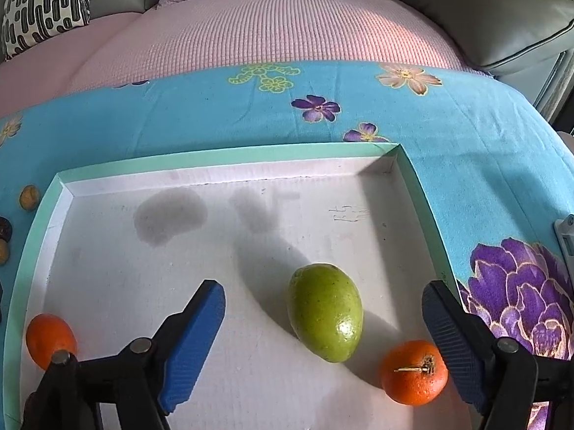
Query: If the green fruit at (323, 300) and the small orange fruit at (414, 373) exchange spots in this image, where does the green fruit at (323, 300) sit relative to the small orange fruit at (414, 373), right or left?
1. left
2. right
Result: 2
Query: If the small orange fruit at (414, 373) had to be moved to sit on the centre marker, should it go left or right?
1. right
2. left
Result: 2
